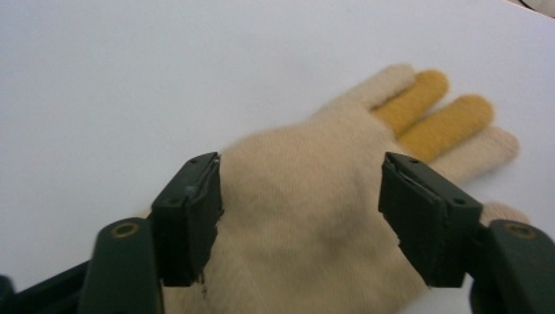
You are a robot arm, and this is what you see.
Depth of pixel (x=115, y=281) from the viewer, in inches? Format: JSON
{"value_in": 2.0}
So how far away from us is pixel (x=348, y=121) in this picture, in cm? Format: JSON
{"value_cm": 12.2}
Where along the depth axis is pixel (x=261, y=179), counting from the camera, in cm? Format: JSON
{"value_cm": 9.0}
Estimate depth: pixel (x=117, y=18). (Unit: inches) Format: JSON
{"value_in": 7.8}
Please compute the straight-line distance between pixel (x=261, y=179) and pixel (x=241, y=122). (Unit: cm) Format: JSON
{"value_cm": 7.6}
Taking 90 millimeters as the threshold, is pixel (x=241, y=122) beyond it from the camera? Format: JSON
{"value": true}
